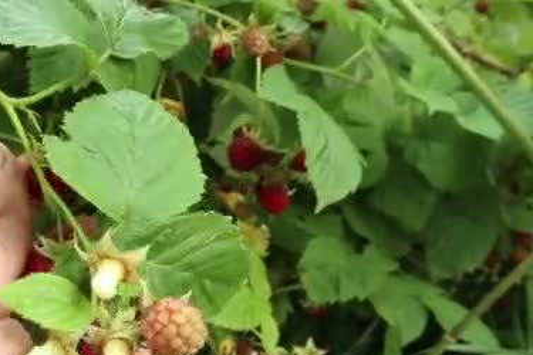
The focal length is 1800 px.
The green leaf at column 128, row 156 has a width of 1.8 inches.
